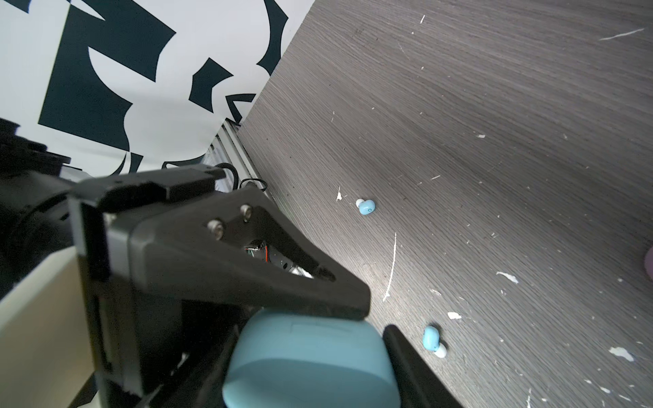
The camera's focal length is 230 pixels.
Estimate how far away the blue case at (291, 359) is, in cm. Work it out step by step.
Physical size ≈ 5.4 cm
Edges: (231, 359), (389, 359)
Apparent size = 389 − 231 = 158 px
Distance from the camera = focal length × physical size ÷ apparent size = 230 × 5.4 ÷ 158 = 7.9 cm
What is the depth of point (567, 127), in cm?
20.6
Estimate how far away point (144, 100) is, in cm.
46.7
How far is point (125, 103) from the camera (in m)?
0.454
